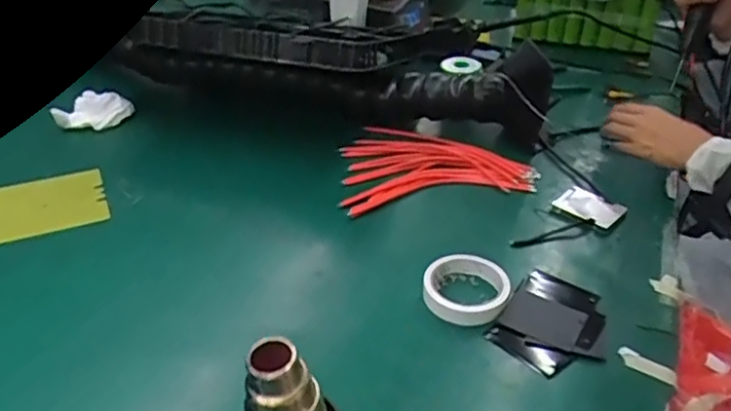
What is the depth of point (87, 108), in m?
0.991
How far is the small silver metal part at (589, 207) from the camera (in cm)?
80.5
